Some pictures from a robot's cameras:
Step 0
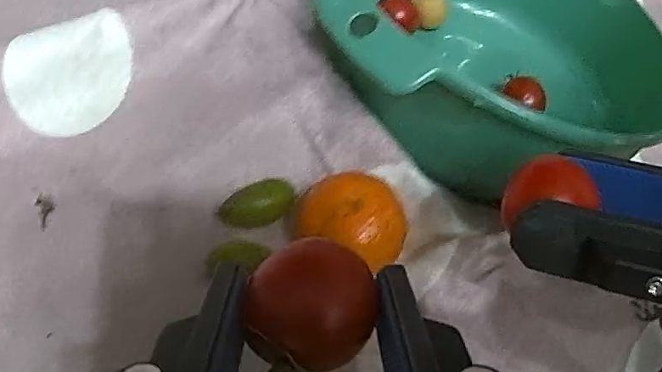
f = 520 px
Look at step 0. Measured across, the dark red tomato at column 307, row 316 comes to 2.8 cm.
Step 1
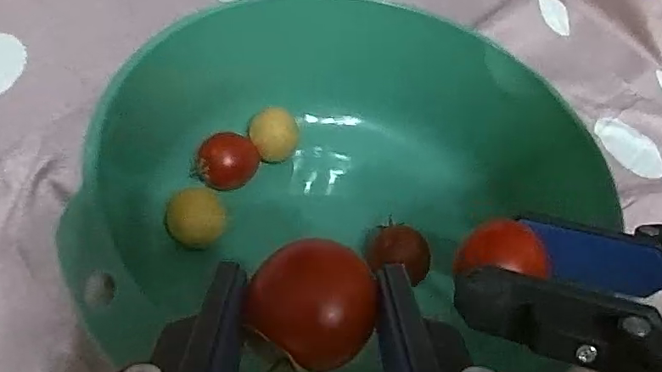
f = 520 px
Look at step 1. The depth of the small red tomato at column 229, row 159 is 24.4 cm.
